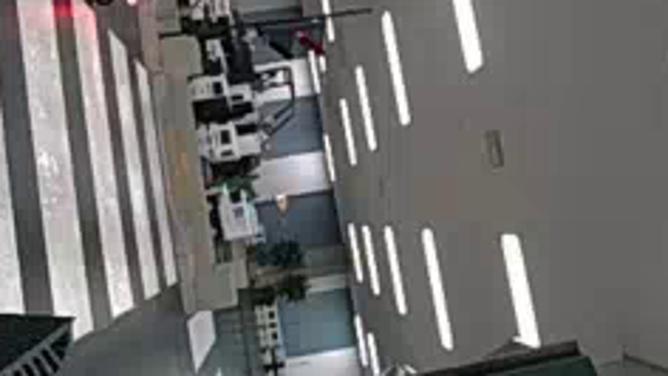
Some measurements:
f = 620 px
Input: does the camera sit more than 1.1 m from the point at (12, 199)
Output: Yes
Input: What's the camera's distance to the point at (624, 63)? I need it in m. Roughly is fine.
Output: The z-distance from the camera to the point at (624, 63) is 2.6 m.
Input: How much distance separates the camera from the point at (227, 250)? I need it in m. Roughly is fine.
Output: The distance from the camera to the point at (227, 250) is 9.6 m.
